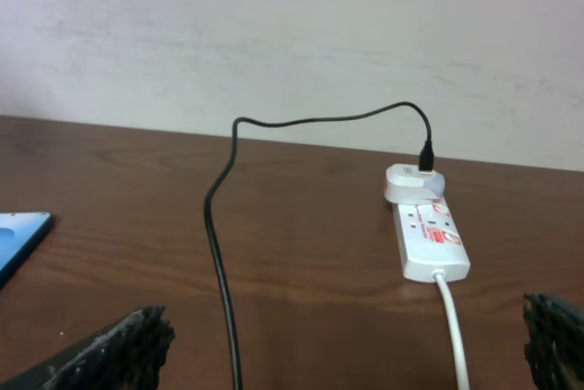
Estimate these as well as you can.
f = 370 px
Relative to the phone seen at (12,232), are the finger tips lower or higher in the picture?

lower

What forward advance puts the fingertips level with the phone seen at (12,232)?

0.23 m

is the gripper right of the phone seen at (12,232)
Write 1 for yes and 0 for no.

1

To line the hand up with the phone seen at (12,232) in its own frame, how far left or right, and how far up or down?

left by 0.31 m, down by 0.10 m

